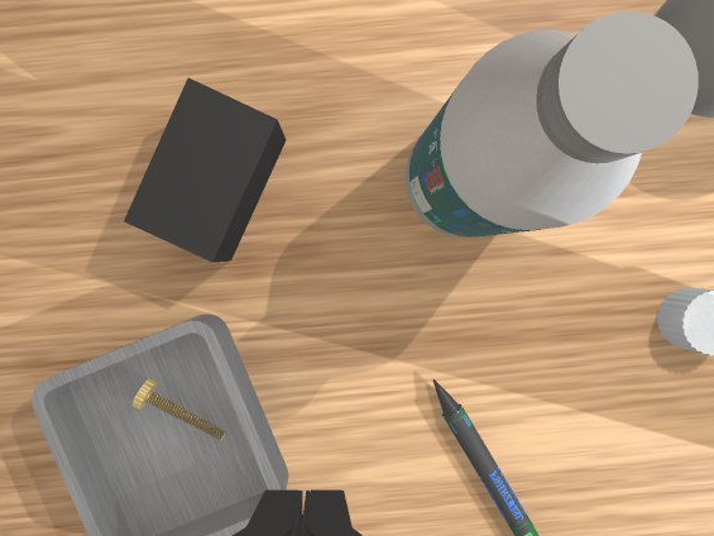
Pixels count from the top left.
### Roughly how far is the bottle at [551, 127] from the bolt at [173, 410] in the actual scene? No need to be exact.
Around 204 mm

### Is the camera closer to the bolt at [173, 410] than to the bottle at [551, 127]?
No

### Estimate, in the real 3D scene, the distance from the pen at [494, 482] to the block at [206, 173]. No need to be exact.
Around 191 mm

### What's the z-distance of the cap at [703, 320] from the camera? No need to be exact.
Around 253 mm

### distance from camera to the block at [206, 173]? No need to be exact.
Around 221 mm

### Can you tell how far the tray at [154, 458] is from the camera? No need to be exact.
Around 261 mm

